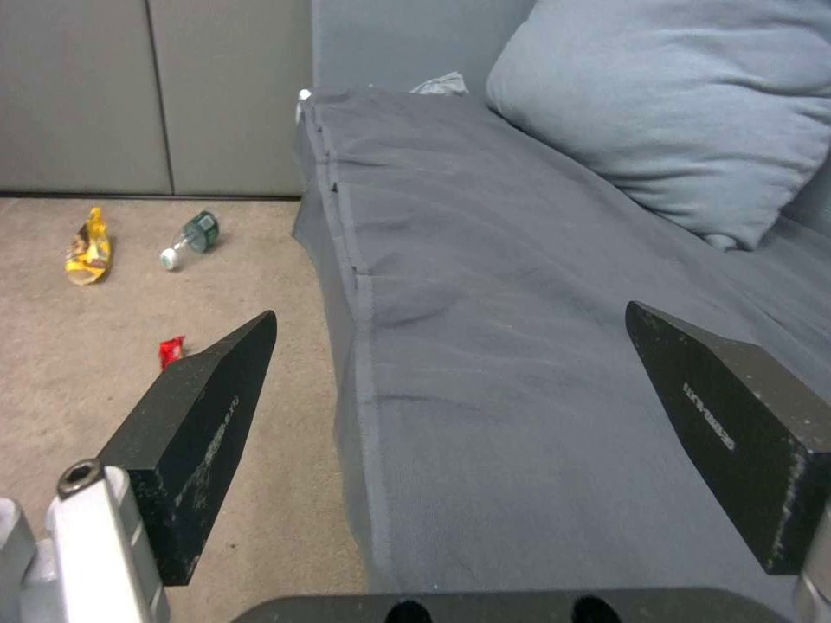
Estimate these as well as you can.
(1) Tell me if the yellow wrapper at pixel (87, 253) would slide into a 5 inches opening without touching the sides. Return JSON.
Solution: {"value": true}
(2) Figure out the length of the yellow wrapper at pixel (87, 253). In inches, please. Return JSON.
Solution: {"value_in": 6.1}
